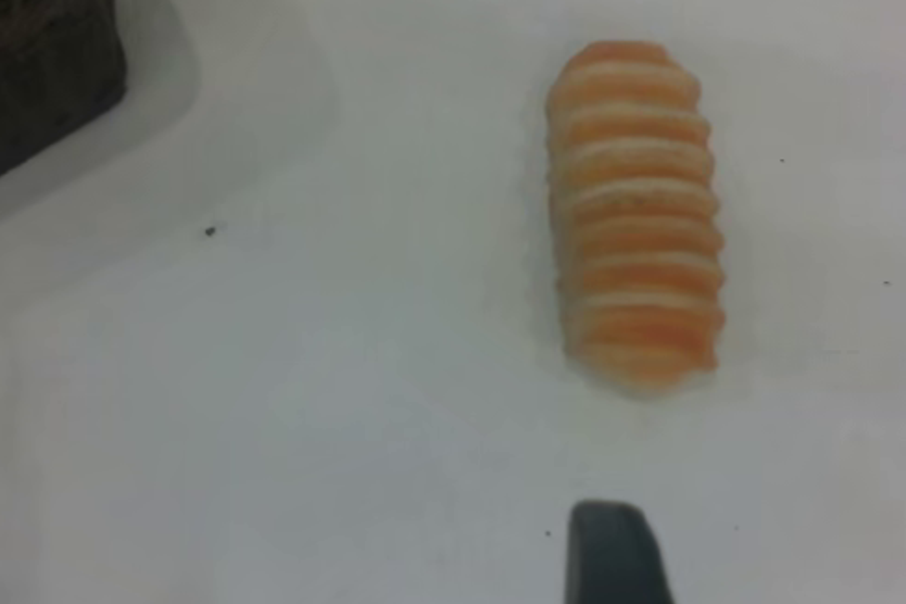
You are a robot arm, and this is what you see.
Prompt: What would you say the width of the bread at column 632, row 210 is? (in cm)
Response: ~6.4 cm

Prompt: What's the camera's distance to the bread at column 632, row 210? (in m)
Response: ~0.426 m

